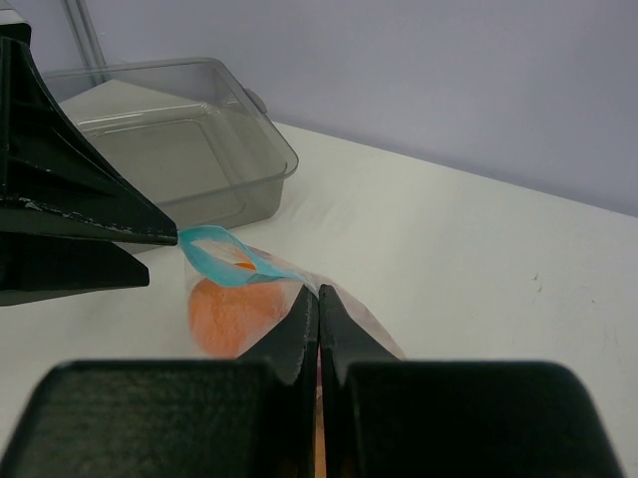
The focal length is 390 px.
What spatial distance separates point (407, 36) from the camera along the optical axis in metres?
0.565

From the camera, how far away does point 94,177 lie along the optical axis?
0.622 feet

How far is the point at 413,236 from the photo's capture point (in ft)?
1.718

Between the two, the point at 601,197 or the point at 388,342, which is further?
the point at 601,197

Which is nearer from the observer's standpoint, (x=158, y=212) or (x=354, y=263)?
(x=158, y=212)

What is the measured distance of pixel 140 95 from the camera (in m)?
0.736

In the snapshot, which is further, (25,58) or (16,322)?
(16,322)

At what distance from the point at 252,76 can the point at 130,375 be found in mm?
758

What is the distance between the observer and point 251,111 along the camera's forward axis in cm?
57.0

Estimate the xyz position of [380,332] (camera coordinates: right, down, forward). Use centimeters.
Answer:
(5.9, 9.2, 40.5)

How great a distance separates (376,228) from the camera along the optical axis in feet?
1.743

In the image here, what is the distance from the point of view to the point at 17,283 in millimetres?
204

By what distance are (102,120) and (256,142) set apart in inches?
12.45

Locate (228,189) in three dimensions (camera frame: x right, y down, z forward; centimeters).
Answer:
(-10.5, -6.0, 43.7)

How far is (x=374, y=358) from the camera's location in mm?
79

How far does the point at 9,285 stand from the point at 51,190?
0.068m

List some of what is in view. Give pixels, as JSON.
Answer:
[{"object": "zip strip", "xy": [210, 268]}]

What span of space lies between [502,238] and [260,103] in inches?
15.74
